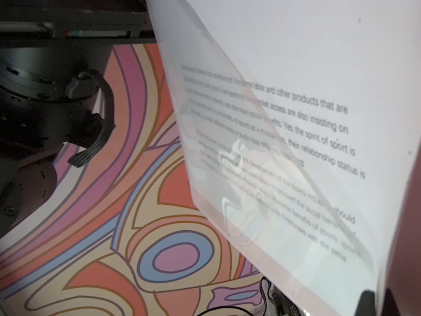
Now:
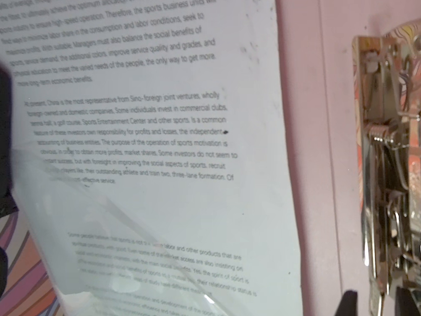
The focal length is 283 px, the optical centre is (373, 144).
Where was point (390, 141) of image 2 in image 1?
out of view
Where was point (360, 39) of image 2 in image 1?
out of view
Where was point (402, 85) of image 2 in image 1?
out of view
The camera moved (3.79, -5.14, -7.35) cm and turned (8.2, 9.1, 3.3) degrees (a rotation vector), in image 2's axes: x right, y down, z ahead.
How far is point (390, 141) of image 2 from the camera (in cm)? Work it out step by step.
Same point in image 1: out of view, so can't triangulate
Estimated depth: about 9.5 cm
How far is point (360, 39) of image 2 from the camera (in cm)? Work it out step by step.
Same point in image 1: out of view, so can't triangulate
Estimated depth: about 8.8 cm
